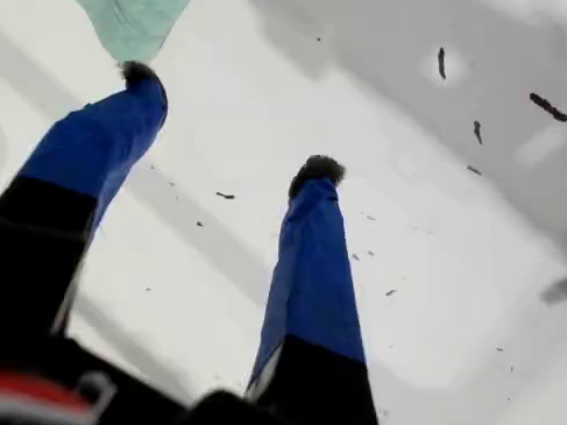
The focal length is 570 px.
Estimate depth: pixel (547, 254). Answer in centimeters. I'd say 21.6 cm.
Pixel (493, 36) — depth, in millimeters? Depth: 179 mm.
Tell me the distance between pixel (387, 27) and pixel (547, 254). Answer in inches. Roughly 4.1 in in a straight line.
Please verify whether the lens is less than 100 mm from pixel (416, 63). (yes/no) no
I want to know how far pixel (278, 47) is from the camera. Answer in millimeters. I'd estimate 212 mm.
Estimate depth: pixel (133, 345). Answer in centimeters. It's roughly 38.7 cm from the lens.
